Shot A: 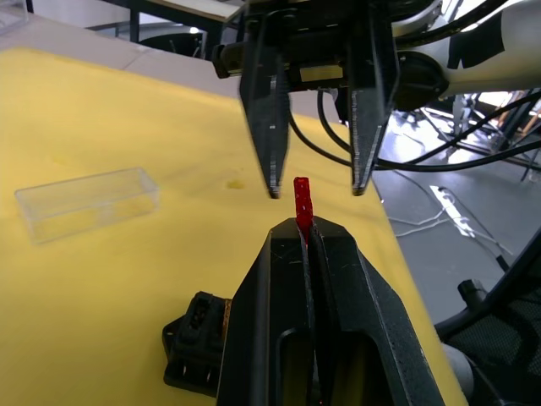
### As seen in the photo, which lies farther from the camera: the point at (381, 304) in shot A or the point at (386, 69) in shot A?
the point at (386, 69) in shot A

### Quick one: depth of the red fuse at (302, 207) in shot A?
3.7 inches

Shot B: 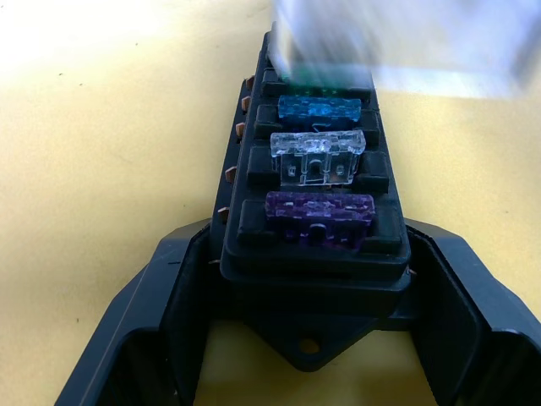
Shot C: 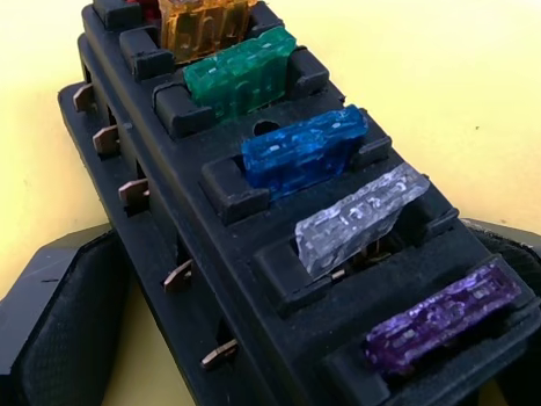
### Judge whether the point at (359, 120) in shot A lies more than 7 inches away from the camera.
no

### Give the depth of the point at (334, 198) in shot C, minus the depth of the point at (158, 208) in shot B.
-1.1 inches

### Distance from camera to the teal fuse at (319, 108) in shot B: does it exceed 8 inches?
no

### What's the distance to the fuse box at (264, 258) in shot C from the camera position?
2.7 inches

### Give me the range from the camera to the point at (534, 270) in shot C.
3.0 inches

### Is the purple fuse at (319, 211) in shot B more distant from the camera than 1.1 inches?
yes

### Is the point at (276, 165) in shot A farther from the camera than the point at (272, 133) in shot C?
yes

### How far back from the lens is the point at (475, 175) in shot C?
4.8 inches

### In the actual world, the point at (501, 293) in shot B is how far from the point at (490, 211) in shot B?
2.2 inches

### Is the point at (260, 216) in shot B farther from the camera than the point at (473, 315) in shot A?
no

